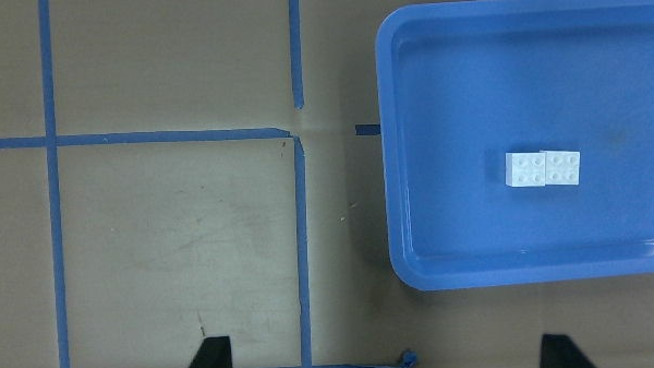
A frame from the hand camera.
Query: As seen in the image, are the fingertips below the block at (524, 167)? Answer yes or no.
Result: Yes.
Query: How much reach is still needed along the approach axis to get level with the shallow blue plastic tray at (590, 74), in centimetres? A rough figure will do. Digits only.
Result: 36
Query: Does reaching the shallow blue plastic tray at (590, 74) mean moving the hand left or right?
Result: right
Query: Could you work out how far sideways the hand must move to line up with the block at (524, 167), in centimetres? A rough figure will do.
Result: 15 to the right
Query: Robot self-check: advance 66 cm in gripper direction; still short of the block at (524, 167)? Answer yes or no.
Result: No.
